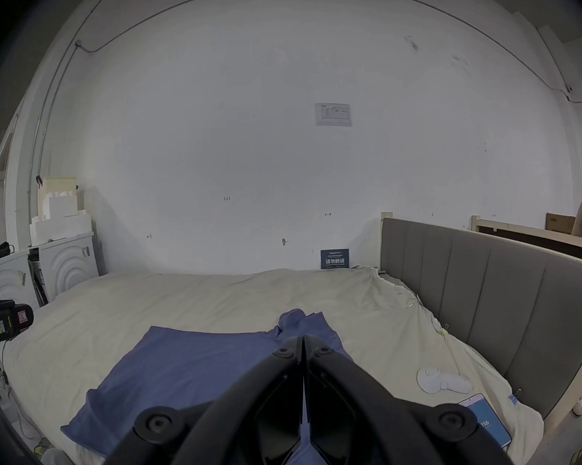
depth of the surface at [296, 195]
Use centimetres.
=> Roughly 121.5 cm.
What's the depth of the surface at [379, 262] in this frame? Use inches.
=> Roughly 48.9 in.
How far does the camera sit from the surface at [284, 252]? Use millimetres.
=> Roughly 1255 mm.
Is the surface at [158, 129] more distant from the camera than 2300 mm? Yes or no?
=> No.
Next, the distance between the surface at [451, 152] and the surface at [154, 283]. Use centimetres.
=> Roughly 216.3 cm.
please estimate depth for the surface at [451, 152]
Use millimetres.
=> Roughly 1130 mm.
